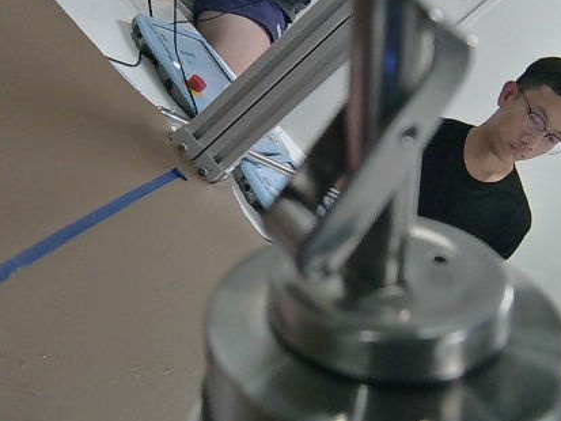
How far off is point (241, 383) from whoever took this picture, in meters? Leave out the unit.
0.151
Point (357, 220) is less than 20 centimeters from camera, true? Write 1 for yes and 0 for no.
1
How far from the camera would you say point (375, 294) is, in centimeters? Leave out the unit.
15.6
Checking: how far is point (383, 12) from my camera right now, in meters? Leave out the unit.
0.134
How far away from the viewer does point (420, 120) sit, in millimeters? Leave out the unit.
142
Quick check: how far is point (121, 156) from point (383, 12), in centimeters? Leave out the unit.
46.4
